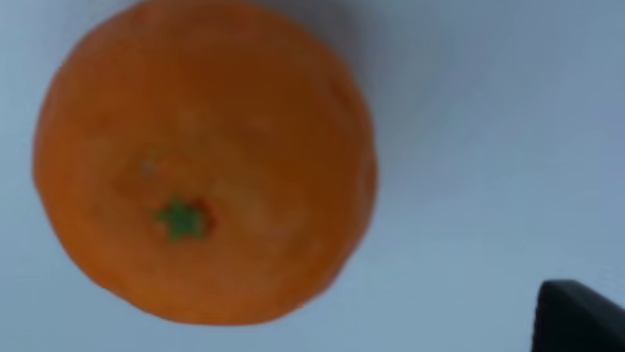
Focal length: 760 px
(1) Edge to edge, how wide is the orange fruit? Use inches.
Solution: 2.9 inches
